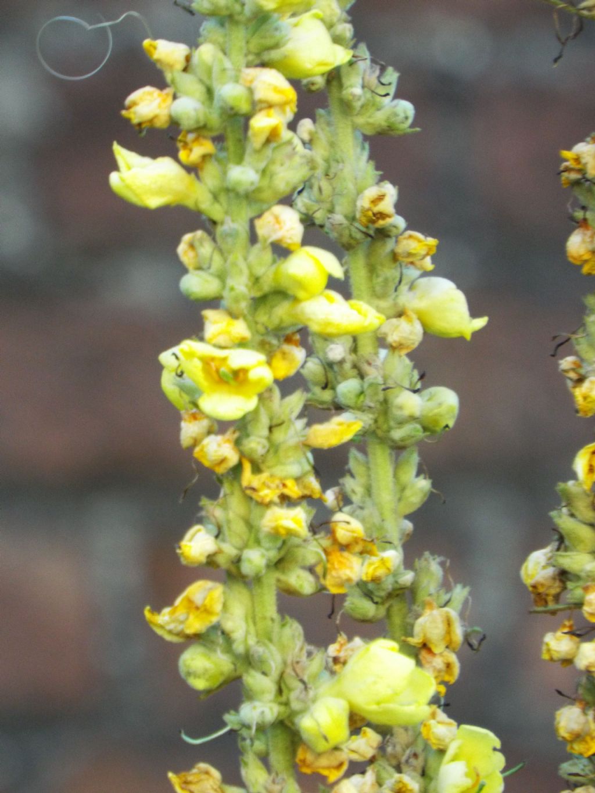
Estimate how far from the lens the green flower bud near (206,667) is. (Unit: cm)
36.3

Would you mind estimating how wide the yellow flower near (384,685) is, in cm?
1.9

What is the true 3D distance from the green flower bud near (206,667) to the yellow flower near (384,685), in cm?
3.6

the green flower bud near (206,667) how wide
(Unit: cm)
0.9

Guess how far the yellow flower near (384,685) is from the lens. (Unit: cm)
36.5

